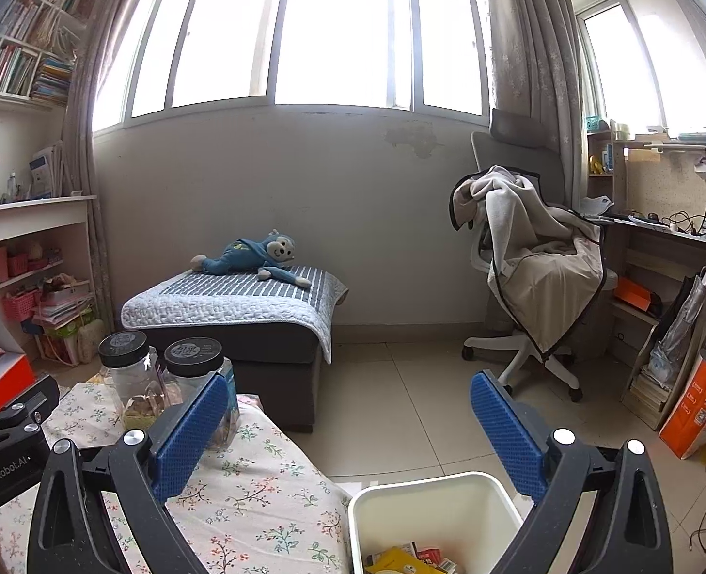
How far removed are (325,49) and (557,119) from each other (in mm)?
1164

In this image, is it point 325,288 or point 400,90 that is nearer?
point 325,288

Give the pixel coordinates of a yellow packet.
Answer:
(407, 568)

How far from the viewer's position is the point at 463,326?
1425mm

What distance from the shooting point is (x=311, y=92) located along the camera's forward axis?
1.118 metres

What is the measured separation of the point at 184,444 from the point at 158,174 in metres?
1.418

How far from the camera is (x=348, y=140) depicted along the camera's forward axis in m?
1.153

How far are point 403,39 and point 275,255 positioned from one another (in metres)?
1.214

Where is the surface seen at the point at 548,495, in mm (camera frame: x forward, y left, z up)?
(45, -45, -47)

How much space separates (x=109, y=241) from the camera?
1.113 metres

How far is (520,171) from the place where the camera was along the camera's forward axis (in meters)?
0.968

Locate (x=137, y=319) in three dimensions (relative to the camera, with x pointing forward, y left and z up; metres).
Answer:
(0.651, 0.581, -0.085)

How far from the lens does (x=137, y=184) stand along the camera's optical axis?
1.072 meters

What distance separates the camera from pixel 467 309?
1416 millimetres

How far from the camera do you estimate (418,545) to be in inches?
15.27

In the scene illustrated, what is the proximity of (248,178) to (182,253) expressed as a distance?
0.447m

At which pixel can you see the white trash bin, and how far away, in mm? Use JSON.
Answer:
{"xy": [491, 488], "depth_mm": 333}

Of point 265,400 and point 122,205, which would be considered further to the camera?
point 122,205

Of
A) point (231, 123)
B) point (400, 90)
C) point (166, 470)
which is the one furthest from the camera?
point (400, 90)
